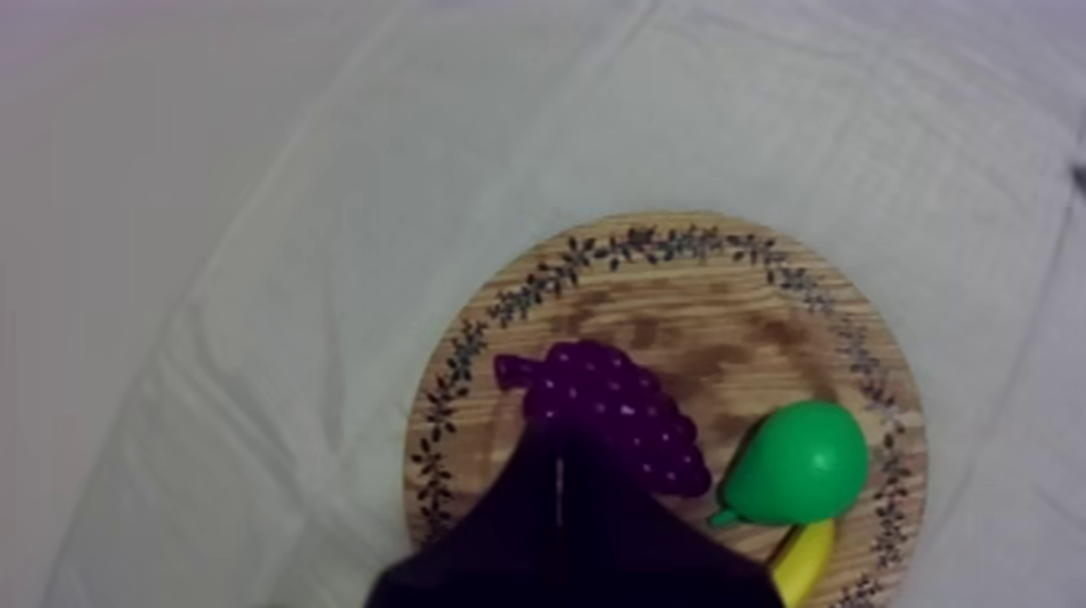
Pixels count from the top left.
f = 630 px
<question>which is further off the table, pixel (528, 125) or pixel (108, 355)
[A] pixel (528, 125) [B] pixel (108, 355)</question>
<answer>[B] pixel (108, 355)</answer>
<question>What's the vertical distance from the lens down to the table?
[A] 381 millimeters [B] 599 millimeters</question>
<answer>[A] 381 millimeters</answer>
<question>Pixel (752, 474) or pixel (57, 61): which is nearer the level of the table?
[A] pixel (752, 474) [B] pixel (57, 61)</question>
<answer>[A] pixel (752, 474)</answer>
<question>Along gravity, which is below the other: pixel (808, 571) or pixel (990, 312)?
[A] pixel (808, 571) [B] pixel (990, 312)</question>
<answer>[B] pixel (990, 312)</answer>
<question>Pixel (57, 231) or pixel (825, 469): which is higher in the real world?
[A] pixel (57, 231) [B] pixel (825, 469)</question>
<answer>[A] pixel (57, 231)</answer>
